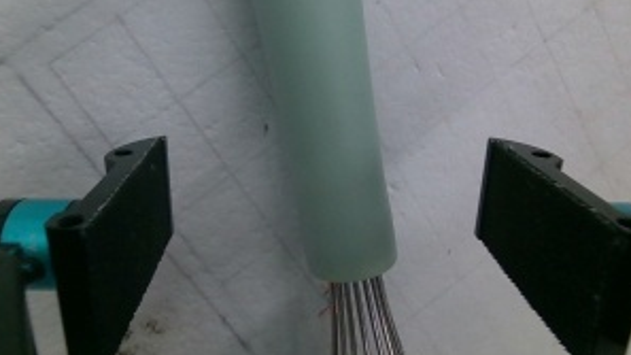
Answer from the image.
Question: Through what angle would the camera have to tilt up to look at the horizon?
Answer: 67 degrees

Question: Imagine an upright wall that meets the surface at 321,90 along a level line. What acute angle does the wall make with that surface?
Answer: 70 degrees

